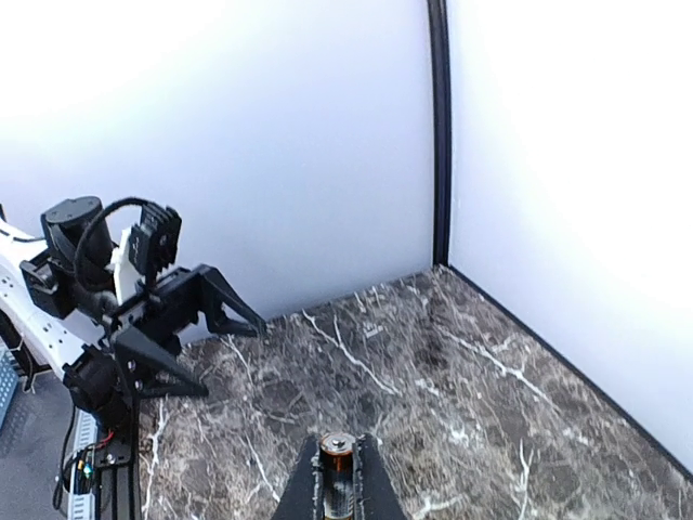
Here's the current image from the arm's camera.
From the lens, the battery at (339, 468) is about eighty-six millimetres away.
Ranking the point at (234, 368) and the point at (631, 95) by depth, the farther comes out as the point at (234, 368).
The point at (540, 114) sits five hundred ten millimetres from the camera.
The direct distance between the battery at (339, 468) and the point at (501, 197) works out to six hundred eighty millimetres.
